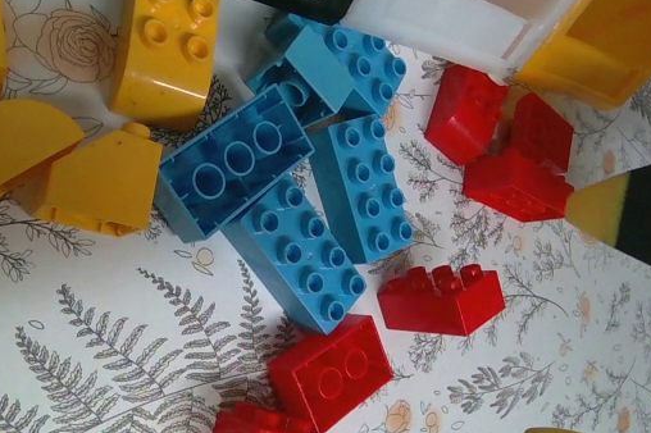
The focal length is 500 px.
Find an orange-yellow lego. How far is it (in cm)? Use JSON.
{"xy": [163, 68], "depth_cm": 17.6}
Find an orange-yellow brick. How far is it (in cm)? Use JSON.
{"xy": [98, 190], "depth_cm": 15.1}
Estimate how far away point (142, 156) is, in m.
0.159
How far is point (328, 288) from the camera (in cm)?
21.3
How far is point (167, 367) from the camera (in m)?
0.194
